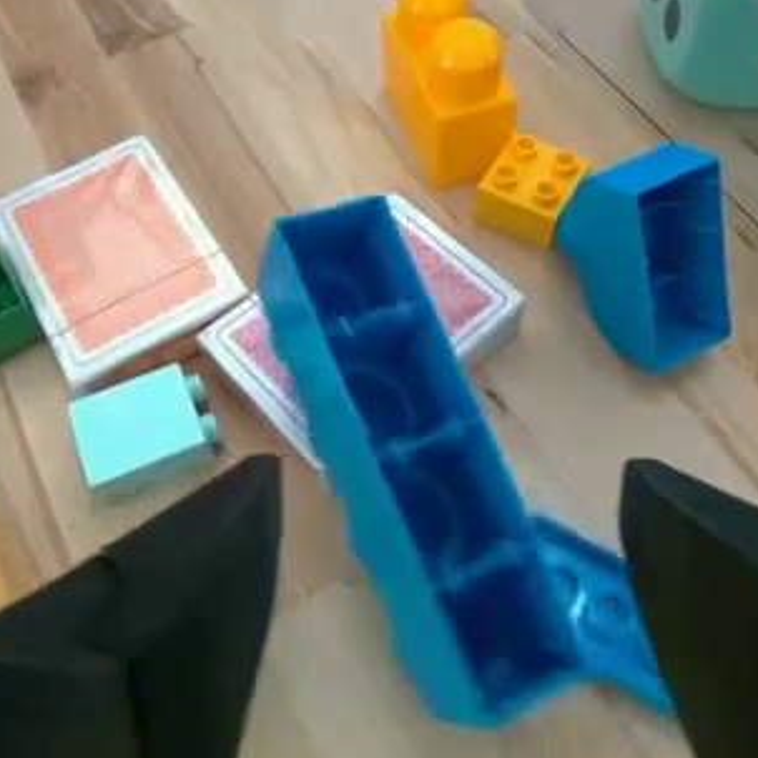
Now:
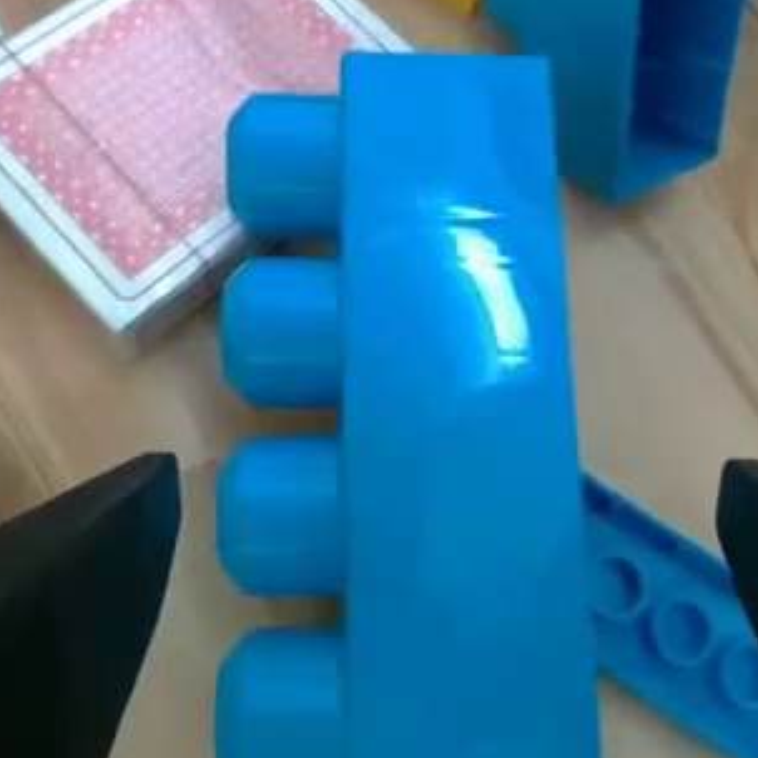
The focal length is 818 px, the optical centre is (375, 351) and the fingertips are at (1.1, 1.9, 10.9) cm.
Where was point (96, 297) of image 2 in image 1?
[307, 452]
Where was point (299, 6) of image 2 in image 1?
[429, 258]
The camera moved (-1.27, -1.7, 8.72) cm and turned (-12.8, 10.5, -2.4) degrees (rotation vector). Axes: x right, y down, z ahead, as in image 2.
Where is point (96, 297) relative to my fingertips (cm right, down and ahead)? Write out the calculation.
Same point in image 1: (307, 452)
Lens distortion: small
Corrected for the turn = (307, 452) rotated by (12.8, -10.5, 2.4) degrees = (151, 262)
Parallax in x = 151 − 96 = 55 px
Pixels from centre = 151 − 375 = -224 px
Depth = (focal length × move right − pixels from centre × move ahead) / parallax = (818 × (-1.27) − (-224) × 8.72) / 55 = (-1038.86 − (-1953.28)) / 55 = 914.42 / 55 = 16.6 cm
Right of the camera = (x − centre x) × depth / focal length = (96 − 375) × 16.6 / 818 = -5.7 cm
Down from the camera = (y − centre y) × depth / focal length = (297 − 351) × 16.6 / 818 = -1.1 cm
From the fingertips = (right, down, depth) − fingertips = (-5.7, -1.1, 16.6) − (1.1, 1.9, 10.9) = (-6.8, -3.0, 5.7) cm
Would closing now pinch that exact spot? no
